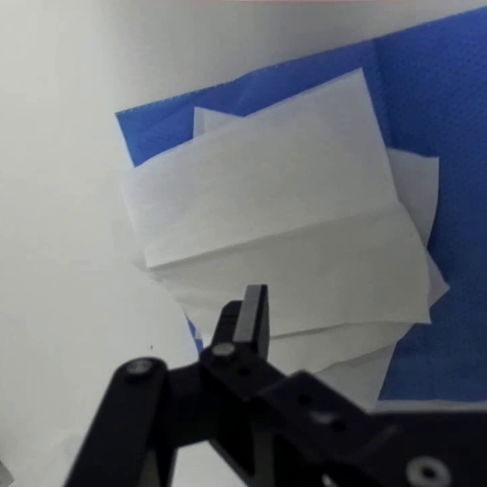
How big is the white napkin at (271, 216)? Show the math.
Real size ≈ 15.3 cm
Edge pixels: (238, 121), (310, 329)
Size in pixels = √((310 − 238)² + (329 − 121)²) = 220 px
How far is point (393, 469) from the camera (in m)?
0.071
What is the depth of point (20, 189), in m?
0.394
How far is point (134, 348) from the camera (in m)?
0.422
